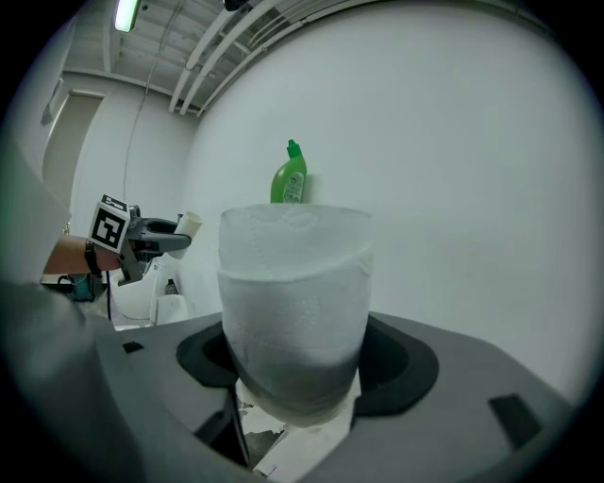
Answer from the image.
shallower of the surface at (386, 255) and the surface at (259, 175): the surface at (386, 255)
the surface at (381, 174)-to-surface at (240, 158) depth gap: 33 cm
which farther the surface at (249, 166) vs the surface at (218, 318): the surface at (249, 166)
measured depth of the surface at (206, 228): 77 cm
